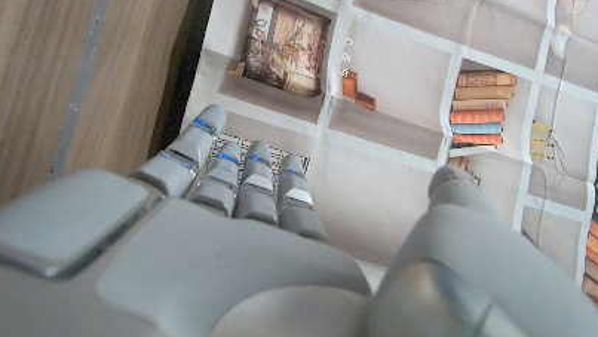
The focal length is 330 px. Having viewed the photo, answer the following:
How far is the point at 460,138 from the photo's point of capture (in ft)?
1.705

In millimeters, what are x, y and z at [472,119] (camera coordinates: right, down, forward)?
(295, -77, 534)

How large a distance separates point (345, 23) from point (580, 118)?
457 mm

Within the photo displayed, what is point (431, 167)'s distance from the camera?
510 millimetres

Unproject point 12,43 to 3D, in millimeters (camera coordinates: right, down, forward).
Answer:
(-151, -62, 183)

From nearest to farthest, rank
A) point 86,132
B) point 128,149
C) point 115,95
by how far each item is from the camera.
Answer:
point 86,132 → point 115,95 → point 128,149

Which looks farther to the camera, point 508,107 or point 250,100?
point 508,107

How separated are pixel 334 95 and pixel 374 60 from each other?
0.096 metres

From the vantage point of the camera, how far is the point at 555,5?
0.536 m

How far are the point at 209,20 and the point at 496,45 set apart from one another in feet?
1.528

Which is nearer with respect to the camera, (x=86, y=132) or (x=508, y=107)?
(x=86, y=132)

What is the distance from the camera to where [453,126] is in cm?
52.3

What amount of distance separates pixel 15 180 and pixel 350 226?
0.379 meters

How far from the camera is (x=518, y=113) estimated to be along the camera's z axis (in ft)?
1.774

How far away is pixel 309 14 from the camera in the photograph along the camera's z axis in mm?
491

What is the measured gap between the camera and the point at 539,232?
1.784 ft

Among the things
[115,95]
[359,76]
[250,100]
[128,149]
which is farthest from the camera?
[359,76]

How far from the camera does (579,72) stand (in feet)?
1.799

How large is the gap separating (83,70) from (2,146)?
0.083m

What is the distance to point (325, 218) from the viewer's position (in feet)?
1.585

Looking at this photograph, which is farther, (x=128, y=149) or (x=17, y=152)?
(x=128, y=149)

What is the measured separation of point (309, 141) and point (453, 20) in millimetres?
311

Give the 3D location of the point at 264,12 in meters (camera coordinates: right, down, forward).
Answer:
(-0.049, -0.212, 0.475)
